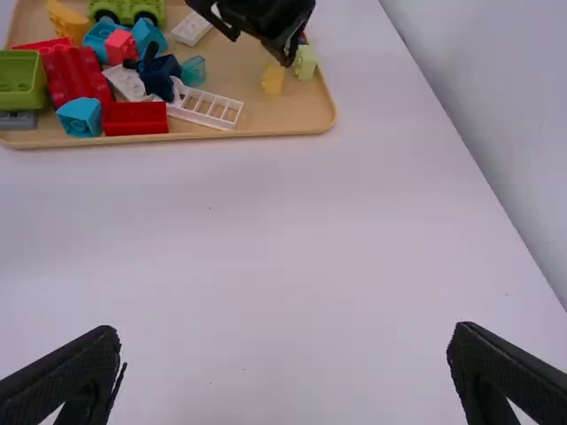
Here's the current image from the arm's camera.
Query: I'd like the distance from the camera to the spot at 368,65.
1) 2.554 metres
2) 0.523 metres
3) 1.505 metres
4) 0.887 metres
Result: 2) 0.523 metres
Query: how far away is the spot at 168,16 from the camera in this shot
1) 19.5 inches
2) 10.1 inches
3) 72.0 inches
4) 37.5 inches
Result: 1) 19.5 inches
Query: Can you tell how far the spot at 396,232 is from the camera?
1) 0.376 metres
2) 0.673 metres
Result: 1) 0.376 metres
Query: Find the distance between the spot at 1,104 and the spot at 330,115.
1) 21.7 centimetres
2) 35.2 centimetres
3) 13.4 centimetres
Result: 2) 35.2 centimetres
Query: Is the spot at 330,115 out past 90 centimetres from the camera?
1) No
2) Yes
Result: 1) No
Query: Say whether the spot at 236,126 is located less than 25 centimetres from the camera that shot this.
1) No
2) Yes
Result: 1) No
